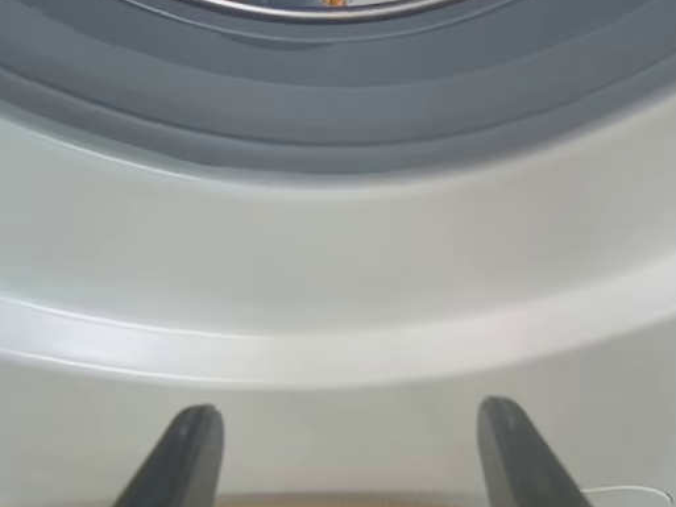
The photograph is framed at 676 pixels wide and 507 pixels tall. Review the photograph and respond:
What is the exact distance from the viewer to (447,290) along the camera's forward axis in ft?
0.745

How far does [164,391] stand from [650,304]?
0.571ft

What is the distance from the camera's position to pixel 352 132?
18.2 cm

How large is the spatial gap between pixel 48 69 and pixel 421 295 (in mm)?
133

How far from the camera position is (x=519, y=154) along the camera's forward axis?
191 mm

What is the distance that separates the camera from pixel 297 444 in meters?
0.261

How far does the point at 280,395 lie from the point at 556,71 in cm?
14.3

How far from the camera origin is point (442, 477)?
29.4 cm

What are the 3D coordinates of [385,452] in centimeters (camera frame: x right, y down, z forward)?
(2.1, 8.6, 27.2)

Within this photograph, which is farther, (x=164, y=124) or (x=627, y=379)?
(x=627, y=379)

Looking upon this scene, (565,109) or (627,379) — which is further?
(627,379)

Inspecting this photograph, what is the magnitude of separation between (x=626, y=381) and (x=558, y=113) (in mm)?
125

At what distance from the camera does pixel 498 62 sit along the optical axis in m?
0.190

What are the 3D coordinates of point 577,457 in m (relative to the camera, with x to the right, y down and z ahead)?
(0.113, 0.096, 0.291)

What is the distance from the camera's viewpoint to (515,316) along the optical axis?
23.1cm

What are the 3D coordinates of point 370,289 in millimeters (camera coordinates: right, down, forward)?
(12, 13, 224)

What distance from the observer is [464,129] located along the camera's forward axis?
0.597ft

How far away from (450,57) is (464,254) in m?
0.064

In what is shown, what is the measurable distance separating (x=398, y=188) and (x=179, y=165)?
6.4 centimetres

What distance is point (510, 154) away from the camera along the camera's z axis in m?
0.190
